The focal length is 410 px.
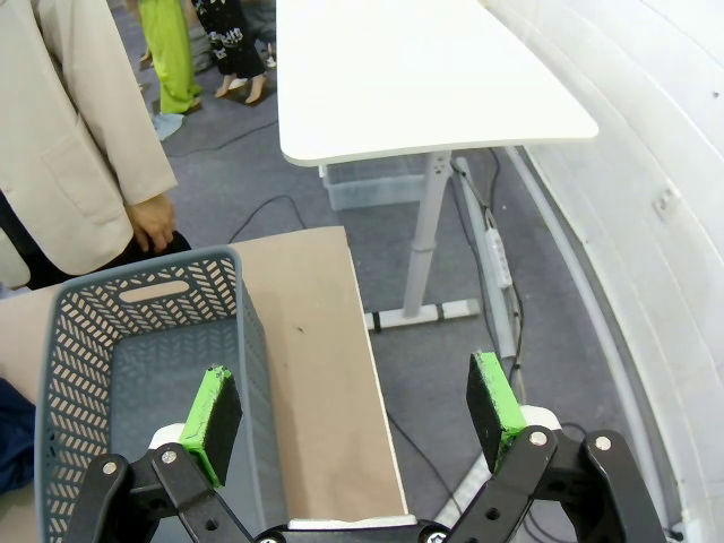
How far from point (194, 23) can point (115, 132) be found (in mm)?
2277

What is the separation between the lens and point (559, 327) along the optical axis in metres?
1.393

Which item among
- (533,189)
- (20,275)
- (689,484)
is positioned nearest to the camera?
(20,275)

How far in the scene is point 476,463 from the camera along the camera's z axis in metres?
1.154

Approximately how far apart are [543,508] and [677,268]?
0.838 meters

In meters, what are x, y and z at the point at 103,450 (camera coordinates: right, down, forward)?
(-0.289, 0.190, 0.368)

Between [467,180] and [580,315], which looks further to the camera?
[467,180]

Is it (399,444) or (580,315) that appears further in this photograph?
(580,315)

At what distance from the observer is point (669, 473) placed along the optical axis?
987 millimetres

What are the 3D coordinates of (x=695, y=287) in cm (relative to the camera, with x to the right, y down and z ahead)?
(94.7, 2.3, 90.2)

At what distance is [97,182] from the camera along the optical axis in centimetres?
55.1

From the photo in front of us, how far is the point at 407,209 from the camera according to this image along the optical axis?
1.698 m

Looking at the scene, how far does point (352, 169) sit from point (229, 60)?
3.583 feet

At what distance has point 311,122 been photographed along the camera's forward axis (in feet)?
2.153

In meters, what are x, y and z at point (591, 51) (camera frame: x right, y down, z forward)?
(0.798, -0.797, 1.126)

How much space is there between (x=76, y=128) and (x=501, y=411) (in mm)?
648

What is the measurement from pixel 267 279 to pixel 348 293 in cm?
10.2

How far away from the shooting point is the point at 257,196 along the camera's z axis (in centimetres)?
175.9

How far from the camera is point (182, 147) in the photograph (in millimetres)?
1968

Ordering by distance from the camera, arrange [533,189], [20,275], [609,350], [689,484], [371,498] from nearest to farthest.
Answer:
1. [371,498]
2. [20,275]
3. [689,484]
4. [609,350]
5. [533,189]

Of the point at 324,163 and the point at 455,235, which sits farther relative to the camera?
the point at 455,235

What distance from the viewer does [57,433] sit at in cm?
29.9

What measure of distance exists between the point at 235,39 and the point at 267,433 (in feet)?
7.175
